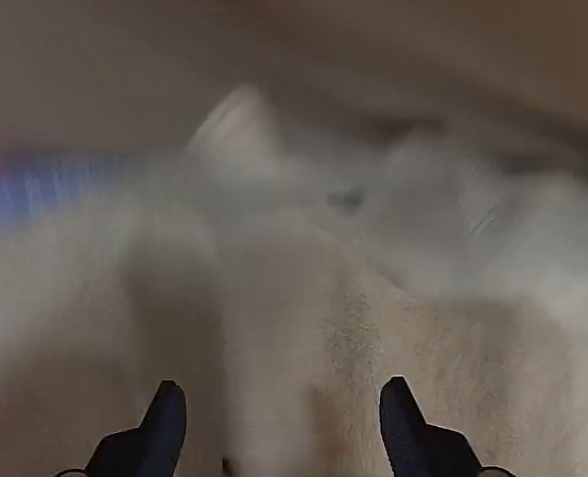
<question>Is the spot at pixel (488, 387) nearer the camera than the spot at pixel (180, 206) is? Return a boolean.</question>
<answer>true</answer>
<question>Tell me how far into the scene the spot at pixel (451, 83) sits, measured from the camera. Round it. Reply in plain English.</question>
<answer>The distance between the lens and the spot at pixel (451, 83) is 19 cm.</answer>
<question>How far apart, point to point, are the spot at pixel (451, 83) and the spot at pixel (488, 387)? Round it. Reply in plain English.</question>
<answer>Straight-line distance, the spot at pixel (451, 83) to the spot at pixel (488, 387): 13 cm.</answer>
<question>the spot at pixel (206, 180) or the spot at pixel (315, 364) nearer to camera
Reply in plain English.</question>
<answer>Between the spot at pixel (206, 180) and the spot at pixel (315, 364), the lens is nearest to the spot at pixel (315, 364).</answer>
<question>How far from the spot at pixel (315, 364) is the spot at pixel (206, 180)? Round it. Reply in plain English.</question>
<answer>In the real scene, the spot at pixel (206, 180) and the spot at pixel (315, 364) are separated by 14 cm, point to point.</answer>
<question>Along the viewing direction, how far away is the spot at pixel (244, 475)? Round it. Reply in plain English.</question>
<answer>From where the picture was taken, the spot at pixel (244, 475) is about 18 cm away.</answer>
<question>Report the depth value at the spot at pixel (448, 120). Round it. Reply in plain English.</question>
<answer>The spot at pixel (448, 120) is at a depth of 21 cm.</answer>
